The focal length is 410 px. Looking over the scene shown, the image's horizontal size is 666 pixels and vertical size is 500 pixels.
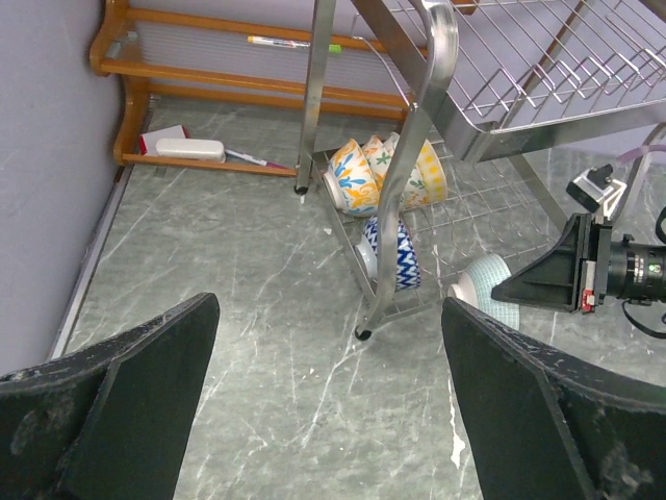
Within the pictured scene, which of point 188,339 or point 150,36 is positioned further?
point 150,36

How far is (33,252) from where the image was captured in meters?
0.478

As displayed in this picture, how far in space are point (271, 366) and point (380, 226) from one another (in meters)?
0.254

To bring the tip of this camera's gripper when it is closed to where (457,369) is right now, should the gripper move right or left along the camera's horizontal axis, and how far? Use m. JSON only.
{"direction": "right", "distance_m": 0.041}

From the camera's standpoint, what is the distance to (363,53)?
665 millimetres

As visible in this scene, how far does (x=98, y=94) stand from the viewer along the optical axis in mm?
583

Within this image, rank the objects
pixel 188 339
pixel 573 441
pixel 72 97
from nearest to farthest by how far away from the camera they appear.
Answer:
pixel 573 441
pixel 188 339
pixel 72 97

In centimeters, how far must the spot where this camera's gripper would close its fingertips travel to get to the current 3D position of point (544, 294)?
35.4

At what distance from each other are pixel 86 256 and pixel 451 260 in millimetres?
557

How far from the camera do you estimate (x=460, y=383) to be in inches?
5.17

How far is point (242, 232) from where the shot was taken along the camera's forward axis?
0.631 metres

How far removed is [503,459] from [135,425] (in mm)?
87

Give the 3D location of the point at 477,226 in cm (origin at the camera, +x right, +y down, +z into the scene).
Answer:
(25.3, -4.5, 70.7)

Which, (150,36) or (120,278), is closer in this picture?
(120,278)

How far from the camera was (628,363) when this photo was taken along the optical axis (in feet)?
2.038

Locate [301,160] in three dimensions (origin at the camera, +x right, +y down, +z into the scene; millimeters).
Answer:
(-47, -141, 628)

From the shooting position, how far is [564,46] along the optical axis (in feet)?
1.944

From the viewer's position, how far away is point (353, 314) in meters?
0.593

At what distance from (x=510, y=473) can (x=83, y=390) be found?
0.095m

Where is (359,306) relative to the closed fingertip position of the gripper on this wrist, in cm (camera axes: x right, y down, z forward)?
(4.0, 6.1, 45.1)

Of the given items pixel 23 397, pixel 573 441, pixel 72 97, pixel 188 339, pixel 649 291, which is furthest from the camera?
pixel 72 97

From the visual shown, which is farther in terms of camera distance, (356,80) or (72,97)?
(356,80)

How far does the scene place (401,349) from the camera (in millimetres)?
577

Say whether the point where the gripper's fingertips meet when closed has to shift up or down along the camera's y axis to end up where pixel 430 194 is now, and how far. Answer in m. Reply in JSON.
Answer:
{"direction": "up", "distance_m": 0.103}

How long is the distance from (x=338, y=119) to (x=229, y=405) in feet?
1.786

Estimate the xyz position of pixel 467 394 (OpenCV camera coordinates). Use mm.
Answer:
(42, 44, 125)

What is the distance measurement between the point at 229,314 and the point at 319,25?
376 millimetres
